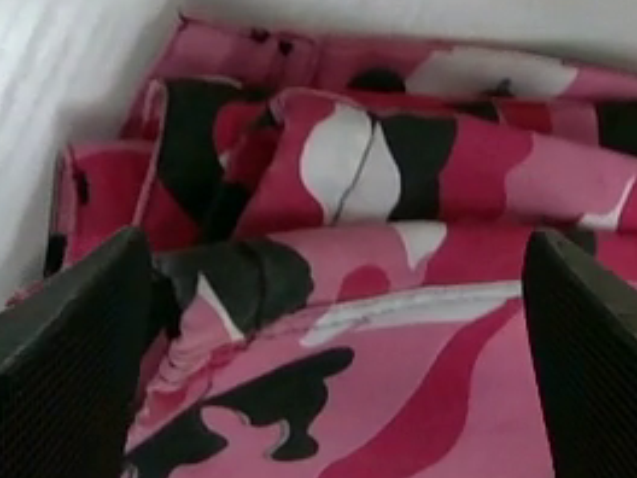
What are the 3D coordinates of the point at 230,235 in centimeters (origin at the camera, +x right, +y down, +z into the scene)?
(-2.1, -0.1, 22.9)

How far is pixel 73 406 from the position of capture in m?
0.114

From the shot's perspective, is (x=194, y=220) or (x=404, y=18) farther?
(x=404, y=18)

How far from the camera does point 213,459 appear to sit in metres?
0.288

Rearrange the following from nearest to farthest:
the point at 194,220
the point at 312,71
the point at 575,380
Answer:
the point at 575,380, the point at 194,220, the point at 312,71

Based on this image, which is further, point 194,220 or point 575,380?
point 194,220

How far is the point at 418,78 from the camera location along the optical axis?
0.900ft

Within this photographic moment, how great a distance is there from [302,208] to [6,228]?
0.090m

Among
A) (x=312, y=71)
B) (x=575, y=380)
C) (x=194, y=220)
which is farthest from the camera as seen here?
(x=312, y=71)

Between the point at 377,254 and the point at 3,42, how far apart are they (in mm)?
108

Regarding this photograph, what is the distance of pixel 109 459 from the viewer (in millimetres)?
132

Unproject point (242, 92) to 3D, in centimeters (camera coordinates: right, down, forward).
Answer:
(-1.9, -3.6, 23.2)

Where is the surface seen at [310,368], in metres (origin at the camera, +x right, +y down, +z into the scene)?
(-0.002, 0.036, 0.273)

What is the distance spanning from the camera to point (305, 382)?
277mm

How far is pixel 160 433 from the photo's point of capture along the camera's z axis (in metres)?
0.267

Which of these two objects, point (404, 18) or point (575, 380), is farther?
point (404, 18)

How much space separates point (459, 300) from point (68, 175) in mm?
111

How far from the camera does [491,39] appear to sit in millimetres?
280

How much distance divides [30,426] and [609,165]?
8.40 inches

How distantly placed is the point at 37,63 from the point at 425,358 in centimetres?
14.3

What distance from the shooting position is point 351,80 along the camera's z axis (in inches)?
10.49

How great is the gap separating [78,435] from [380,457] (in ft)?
0.678

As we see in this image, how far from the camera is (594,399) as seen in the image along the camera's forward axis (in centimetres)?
11.5
